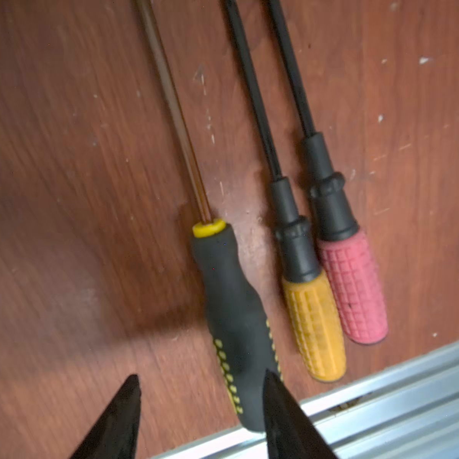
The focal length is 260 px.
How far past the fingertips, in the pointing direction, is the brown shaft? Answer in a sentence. I'd say 4.1 cm.
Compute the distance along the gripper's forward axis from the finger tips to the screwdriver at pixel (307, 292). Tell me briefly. About 2.8 cm along the axis.
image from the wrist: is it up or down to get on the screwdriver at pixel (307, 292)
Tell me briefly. Looks like up.
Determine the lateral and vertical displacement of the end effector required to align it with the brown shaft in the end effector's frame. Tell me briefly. 0.6 cm left and 6.3 cm up, roughly.
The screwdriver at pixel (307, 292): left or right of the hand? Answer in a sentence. The answer is right.
